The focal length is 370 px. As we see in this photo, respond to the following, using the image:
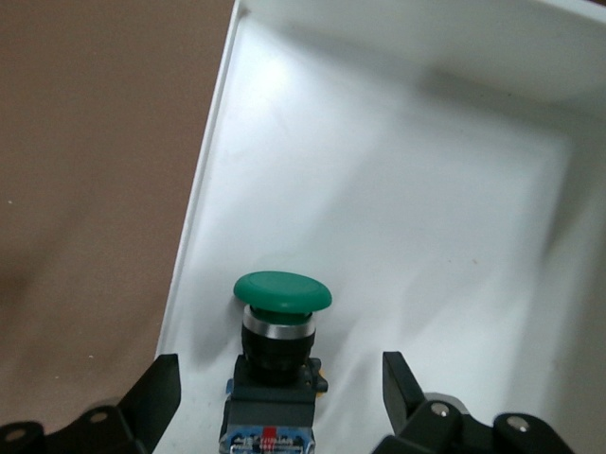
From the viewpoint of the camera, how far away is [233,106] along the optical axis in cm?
21.9

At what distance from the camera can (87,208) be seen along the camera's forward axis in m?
0.23

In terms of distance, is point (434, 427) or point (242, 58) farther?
point (242, 58)

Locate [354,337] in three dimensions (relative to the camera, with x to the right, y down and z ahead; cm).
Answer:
(3.2, 7.0, 23.6)

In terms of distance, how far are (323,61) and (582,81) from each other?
0.479 feet

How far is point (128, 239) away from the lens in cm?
23.6

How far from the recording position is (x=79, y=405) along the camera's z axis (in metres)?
0.24

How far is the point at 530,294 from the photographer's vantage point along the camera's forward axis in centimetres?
24.4

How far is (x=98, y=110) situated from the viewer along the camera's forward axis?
8.90 inches

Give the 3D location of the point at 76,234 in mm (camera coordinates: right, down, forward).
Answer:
(-146, 4, 232)

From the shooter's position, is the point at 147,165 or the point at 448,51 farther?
the point at 147,165

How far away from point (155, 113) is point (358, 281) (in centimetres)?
16.6

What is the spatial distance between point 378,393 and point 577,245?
0.532 ft

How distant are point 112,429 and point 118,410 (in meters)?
0.01

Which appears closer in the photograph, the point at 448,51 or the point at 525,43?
the point at 525,43

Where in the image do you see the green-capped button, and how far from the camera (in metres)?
(281, 327), 0.191 metres

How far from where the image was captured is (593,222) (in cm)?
23.1

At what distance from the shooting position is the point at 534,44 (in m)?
0.18
